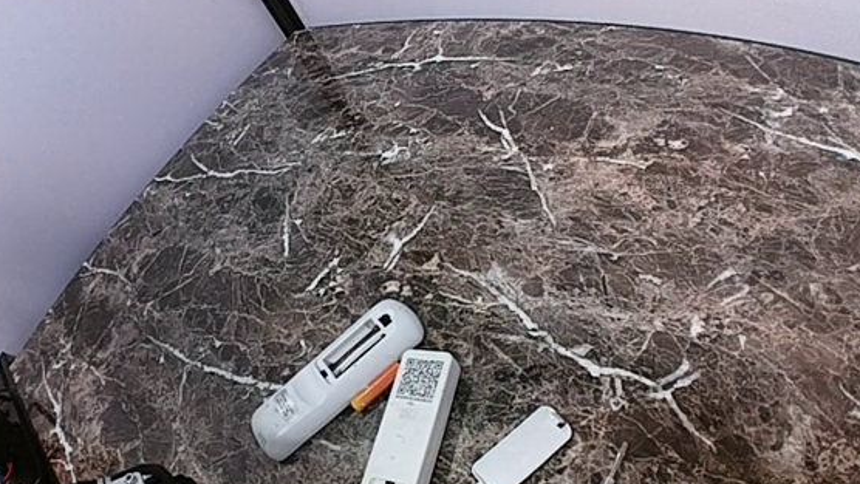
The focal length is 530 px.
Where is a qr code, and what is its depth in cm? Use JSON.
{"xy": [419, 378], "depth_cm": 32.7}
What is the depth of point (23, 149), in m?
0.601
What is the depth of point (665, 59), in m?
0.428
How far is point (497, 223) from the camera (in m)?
0.400
